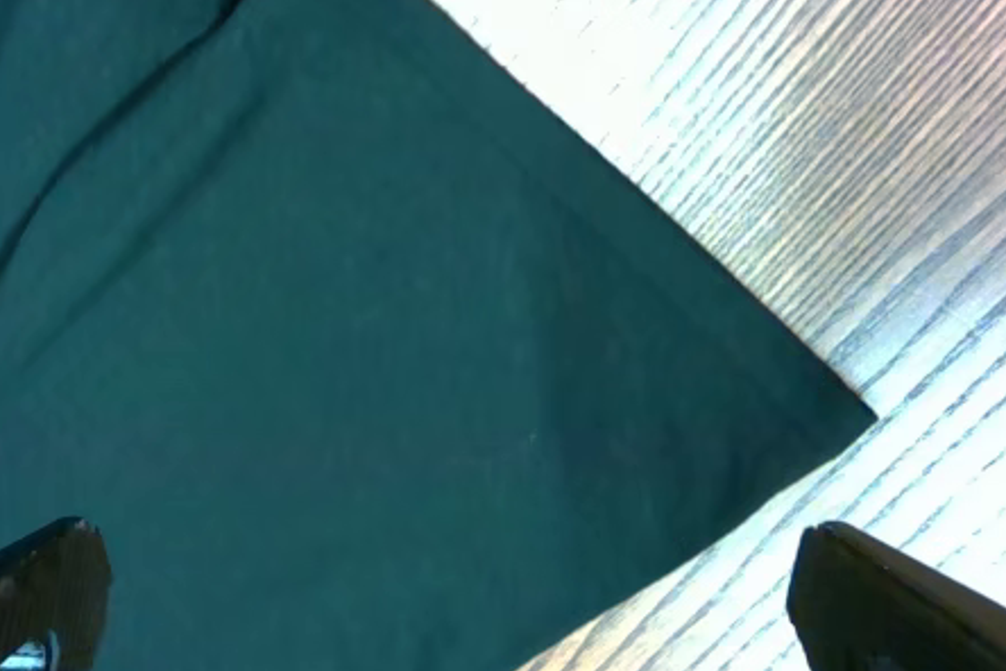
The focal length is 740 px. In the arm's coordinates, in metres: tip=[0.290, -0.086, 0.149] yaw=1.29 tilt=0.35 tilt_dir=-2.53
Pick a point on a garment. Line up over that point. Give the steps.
Garment: pixel (232, 293)
Going straight down, the gripper lands at: (581, 300)
Gap right in the image ≈ -0.133 m
Gap up in the image ≈ -0.008 m
Image right, in the arm's axes = (cos(yaw), sin(yaw)) = (cos(1.29), sin(1.29)) = (0.277, 0.961)
Image up, in the arm's axes = (-sin(yaw), cos(yaw)) = (-0.961, 0.277)
Move = gap right × image right + gap up × image up = -0.133 × (0.277, 0.961) + (-0.008) × (-0.961, 0.277) = (-0.029, -0.130) m
Target = tip + move = (0.290, -0.086) + (-0.029, -0.130) = (0.261, -0.216) m
Length of the move = √((-0.029)² + (-0.130)²) = 0.133 m
Lined up before the move (within 0.02 m)? 0.133 ≥ 0.02, so no
